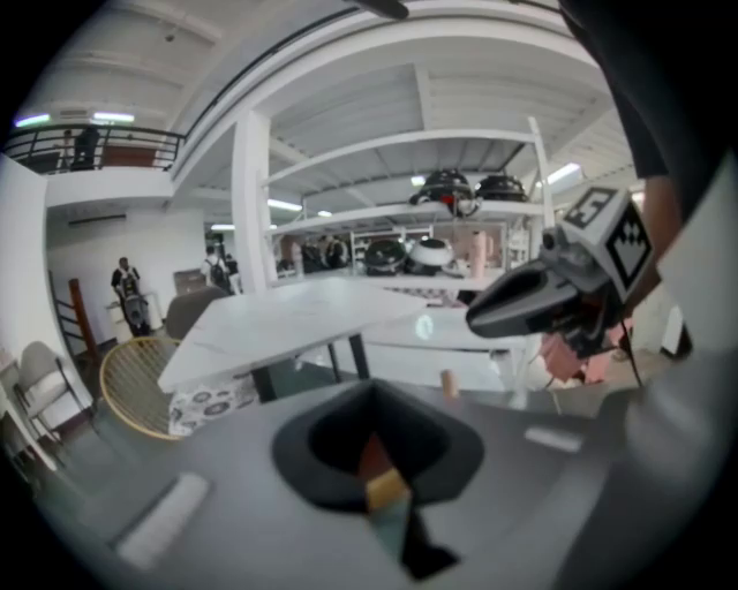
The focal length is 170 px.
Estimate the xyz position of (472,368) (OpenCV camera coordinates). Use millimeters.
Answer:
(887, 628, 1304)

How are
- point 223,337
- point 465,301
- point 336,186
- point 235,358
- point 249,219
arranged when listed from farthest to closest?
point 465,301
point 336,186
point 249,219
point 223,337
point 235,358

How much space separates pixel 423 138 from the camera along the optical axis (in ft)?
2.33

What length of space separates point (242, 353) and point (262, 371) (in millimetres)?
198

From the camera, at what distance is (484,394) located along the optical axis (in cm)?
91.8

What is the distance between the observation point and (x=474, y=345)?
94.9cm

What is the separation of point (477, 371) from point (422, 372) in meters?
0.48

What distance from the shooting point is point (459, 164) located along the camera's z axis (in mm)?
1006

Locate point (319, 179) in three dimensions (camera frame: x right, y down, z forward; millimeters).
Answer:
(-402, -952, 1231)

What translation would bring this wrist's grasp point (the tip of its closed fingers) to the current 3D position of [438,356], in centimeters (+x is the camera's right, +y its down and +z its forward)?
(65.2, 52.9, 142.4)

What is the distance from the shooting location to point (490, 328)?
13.7cm

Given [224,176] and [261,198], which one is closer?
[261,198]

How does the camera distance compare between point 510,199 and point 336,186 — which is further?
point 336,186

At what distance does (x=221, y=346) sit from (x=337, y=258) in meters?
2.44

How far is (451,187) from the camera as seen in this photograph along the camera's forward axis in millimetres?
783

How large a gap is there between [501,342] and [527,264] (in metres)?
1.03

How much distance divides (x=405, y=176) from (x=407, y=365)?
5.368 feet

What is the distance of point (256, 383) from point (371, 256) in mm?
890

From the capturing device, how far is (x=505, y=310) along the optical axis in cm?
13.0

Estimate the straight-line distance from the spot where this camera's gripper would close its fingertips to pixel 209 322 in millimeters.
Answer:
639

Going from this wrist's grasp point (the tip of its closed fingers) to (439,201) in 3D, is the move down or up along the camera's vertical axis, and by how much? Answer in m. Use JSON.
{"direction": "up", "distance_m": 0.534}

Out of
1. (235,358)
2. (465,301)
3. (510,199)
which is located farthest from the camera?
(465,301)

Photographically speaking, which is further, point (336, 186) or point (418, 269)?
point (336, 186)

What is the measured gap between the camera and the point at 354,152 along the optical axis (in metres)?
0.85

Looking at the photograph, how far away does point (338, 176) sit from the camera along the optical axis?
4.063 ft

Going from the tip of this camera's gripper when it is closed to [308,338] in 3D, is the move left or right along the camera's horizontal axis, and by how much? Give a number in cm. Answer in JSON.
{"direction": "left", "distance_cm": 13.9}

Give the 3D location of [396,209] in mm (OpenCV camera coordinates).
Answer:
(142, -461, 861)
